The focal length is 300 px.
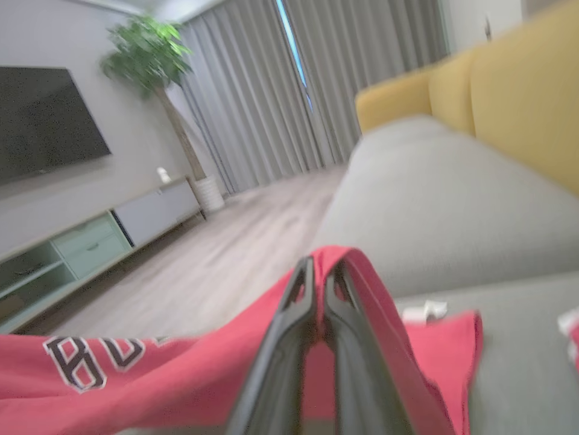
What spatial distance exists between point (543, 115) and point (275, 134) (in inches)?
130.61

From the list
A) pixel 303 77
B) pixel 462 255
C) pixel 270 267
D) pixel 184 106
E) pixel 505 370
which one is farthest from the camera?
pixel 184 106

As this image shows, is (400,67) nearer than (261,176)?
Yes

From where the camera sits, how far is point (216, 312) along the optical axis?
4.170ft

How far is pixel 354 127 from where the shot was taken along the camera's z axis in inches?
135.77

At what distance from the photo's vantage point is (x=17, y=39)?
7.466 ft

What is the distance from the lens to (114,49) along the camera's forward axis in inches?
120.40

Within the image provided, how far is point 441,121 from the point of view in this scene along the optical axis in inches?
73.02

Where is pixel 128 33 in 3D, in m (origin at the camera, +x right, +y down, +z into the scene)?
(-1.458, -1.665, 2.909)

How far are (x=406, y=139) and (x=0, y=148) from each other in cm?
239.9

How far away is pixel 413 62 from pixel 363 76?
52.2 cm

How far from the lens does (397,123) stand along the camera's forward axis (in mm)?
2263

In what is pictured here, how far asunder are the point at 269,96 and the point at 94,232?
2.411 m

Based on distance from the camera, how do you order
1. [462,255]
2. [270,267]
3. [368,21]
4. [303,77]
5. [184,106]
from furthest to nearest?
[184,106], [303,77], [368,21], [270,267], [462,255]

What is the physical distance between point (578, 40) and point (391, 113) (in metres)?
2.113

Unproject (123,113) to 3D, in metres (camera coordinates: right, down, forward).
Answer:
(-1.559, -0.976, 3.005)

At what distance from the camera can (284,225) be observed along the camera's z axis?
2072mm

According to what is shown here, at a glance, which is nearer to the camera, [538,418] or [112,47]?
[538,418]

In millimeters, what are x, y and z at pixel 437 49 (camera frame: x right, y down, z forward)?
(1490, -1695, 2961)

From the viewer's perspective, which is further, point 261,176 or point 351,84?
point 261,176

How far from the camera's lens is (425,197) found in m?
0.639

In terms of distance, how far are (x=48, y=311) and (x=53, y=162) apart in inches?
40.45

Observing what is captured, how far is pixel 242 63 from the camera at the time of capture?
3.589 meters
